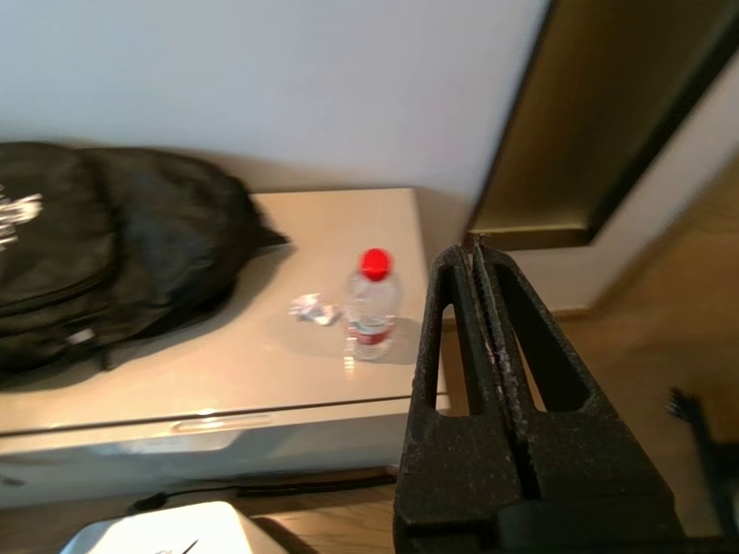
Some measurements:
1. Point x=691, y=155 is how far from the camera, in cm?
94.2 cm
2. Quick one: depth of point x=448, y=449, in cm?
7.6 cm
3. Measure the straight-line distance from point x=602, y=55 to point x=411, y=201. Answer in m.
0.361 m
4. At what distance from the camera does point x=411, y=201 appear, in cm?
85.6 cm
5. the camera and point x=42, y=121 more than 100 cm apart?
No
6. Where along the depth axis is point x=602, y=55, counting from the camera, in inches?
26.4 in
